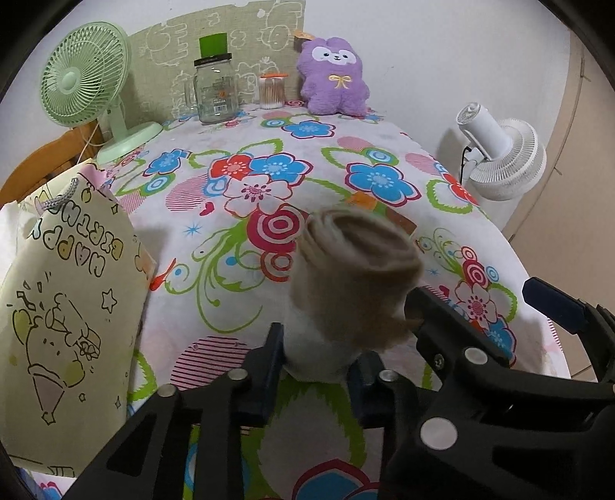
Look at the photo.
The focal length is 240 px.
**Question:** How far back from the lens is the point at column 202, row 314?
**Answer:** 0.133 metres

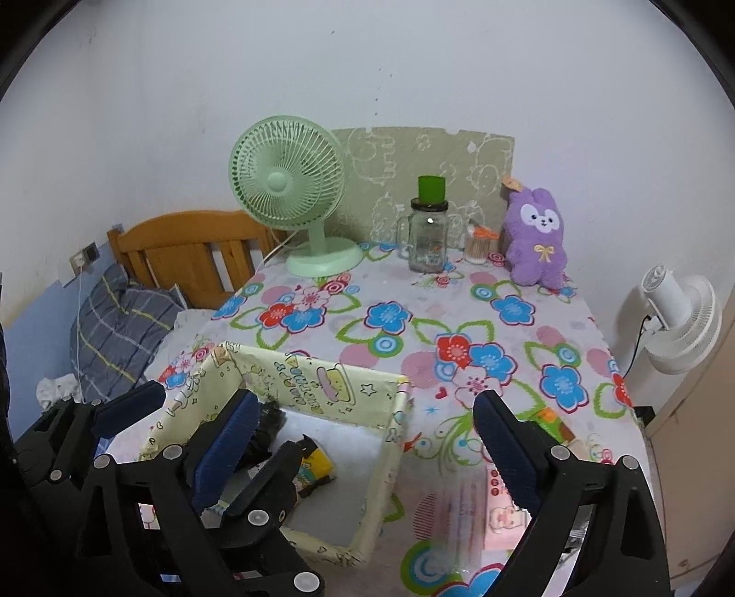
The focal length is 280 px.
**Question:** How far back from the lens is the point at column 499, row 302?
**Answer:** 0.458 metres

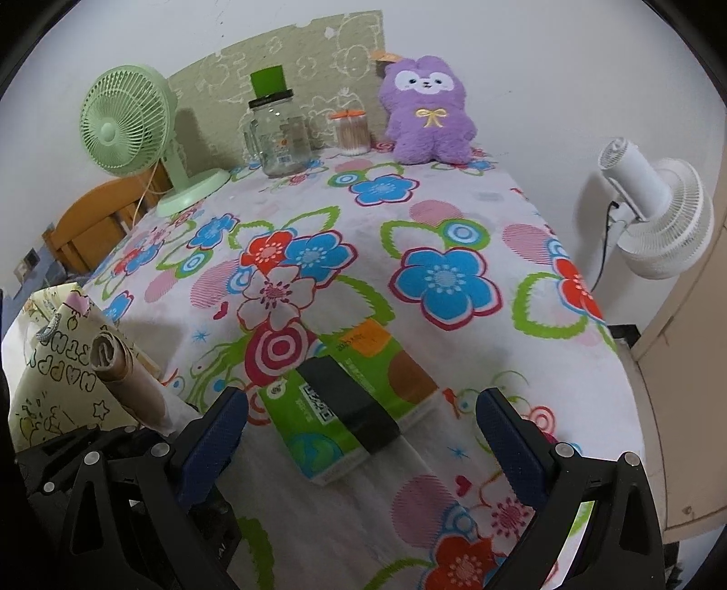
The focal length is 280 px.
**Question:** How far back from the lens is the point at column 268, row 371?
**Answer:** 0.163 metres

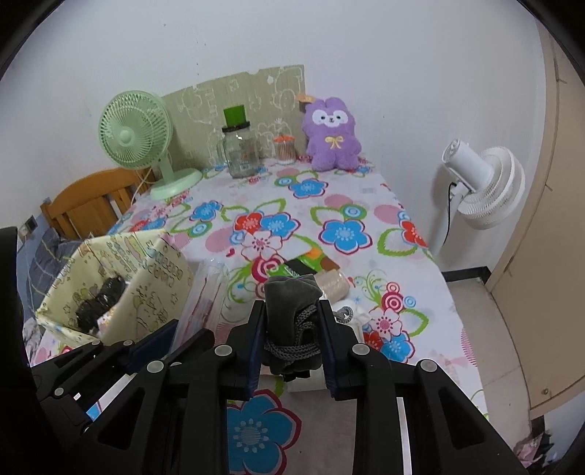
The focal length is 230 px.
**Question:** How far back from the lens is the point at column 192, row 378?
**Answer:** 0.061 metres

